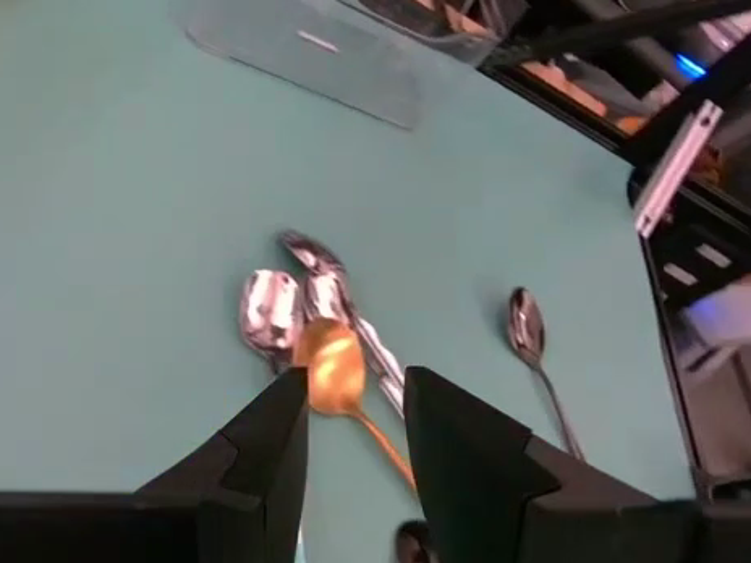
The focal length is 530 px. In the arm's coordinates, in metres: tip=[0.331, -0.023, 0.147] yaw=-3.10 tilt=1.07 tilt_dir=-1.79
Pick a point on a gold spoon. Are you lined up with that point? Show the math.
Gold spoon: pixel (332, 369)
Going straight down, the gripper lands at: (181, 544)
Error right in the image ≈ 0.061 m
Error up in the image ≈ 0.084 m
Image right, in the arm's axes = (cos(yaw), sin(yaw)) = (cos(-3.10), sin(-3.10)) = (-0.999, -0.042)
Image up, in the arm's axes = (-sin(yaw), cos(yaw)) = (0.042, -0.999)
Move = error right × image right + error up × image up = 0.061 × (-0.999, -0.042) + 0.084 × (0.042, -0.999) = (-0.057, -0.086) m
Target = tip + move = (0.331, -0.023) + (-0.057, -0.086) = (0.274, -0.109) m
Length of the move = √((-0.057)² + (-0.086)²) = 0.103 m
Lined up (within 0.02 m)? 0.103 ≥ 0.02, so no
